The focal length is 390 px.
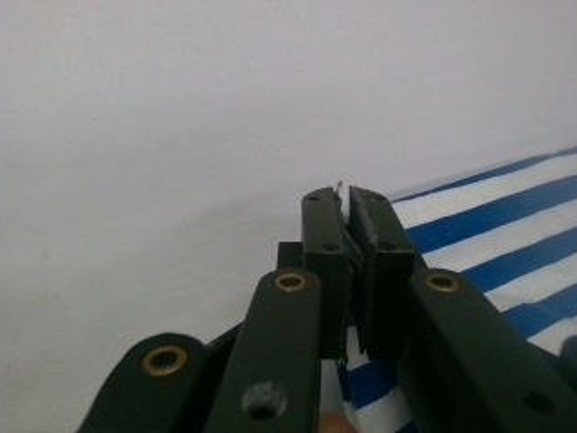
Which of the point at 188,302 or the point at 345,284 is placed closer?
the point at 345,284

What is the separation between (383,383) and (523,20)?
22.9cm

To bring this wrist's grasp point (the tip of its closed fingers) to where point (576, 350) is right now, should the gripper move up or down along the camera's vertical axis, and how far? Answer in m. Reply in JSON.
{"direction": "down", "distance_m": 0.018}

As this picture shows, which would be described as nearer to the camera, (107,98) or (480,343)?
(480,343)

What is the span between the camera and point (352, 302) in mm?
91

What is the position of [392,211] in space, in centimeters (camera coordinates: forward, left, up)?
(9.4, -2.5, 0.1)

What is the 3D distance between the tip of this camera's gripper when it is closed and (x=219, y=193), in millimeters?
47

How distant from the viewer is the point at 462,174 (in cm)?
15.6

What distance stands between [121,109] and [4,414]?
10.4 centimetres

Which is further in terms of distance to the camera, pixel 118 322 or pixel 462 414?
pixel 118 322

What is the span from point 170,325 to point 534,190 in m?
0.15

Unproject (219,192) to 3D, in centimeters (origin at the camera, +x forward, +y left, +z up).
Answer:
(13.8, 2.4, 0.9)

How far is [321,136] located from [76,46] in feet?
0.36

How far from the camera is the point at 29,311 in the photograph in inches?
4.40

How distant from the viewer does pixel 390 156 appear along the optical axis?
0.16 metres

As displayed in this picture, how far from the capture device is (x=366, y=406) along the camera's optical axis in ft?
0.29

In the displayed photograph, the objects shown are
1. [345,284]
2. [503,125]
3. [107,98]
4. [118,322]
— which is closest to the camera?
[345,284]

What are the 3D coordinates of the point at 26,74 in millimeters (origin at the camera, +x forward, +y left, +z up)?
(154, 101, 55)

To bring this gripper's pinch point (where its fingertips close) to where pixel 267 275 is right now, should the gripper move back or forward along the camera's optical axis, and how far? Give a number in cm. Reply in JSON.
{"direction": "back", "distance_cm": 3.6}

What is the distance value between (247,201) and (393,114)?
77 millimetres

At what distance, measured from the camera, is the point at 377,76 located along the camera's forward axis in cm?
17.9

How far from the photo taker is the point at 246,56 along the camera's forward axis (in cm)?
17.4

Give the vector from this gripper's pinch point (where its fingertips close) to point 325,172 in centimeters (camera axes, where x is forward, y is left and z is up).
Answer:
(3.7, -0.1, 1.9)

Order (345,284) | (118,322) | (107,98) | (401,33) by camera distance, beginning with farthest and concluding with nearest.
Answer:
(401,33) → (107,98) → (118,322) → (345,284)

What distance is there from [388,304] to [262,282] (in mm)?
27

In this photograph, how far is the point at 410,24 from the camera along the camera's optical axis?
0.664 ft

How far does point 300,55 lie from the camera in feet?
0.59
